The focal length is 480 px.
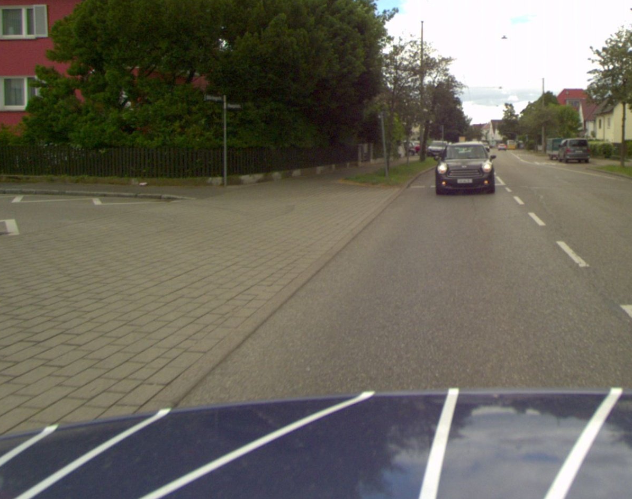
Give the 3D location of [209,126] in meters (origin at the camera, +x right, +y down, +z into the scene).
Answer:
(-3.24, -3.99, 16.61)

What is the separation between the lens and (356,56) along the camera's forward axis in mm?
16755

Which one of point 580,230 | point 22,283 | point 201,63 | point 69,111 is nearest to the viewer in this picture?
point 22,283

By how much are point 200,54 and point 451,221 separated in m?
8.77

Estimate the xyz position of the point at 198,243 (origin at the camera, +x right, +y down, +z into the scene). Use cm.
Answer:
(-179, -18, 899)

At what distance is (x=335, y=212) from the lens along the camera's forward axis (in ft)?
38.5

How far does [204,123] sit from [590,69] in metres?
18.8

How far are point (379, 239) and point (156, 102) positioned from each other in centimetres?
947

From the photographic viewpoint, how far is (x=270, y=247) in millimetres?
8335

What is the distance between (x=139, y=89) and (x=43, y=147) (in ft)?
13.1

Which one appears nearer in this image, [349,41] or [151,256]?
[151,256]

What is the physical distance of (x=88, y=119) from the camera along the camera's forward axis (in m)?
15.9

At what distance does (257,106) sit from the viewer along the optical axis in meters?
16.0

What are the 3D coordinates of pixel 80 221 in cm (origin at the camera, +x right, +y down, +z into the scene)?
(-439, -70, 1132)

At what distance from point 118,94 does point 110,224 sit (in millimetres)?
6208

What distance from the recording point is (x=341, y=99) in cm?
1861

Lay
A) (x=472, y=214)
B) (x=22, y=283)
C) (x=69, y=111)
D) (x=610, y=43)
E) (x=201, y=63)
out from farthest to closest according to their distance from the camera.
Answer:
(x=610, y=43) → (x=69, y=111) → (x=201, y=63) → (x=472, y=214) → (x=22, y=283)

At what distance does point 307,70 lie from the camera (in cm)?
1561

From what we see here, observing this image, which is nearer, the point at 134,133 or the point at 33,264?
the point at 33,264

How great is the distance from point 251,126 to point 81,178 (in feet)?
16.4

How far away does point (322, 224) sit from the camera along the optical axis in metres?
10.4

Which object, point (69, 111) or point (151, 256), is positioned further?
point (69, 111)

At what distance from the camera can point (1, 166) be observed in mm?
17228
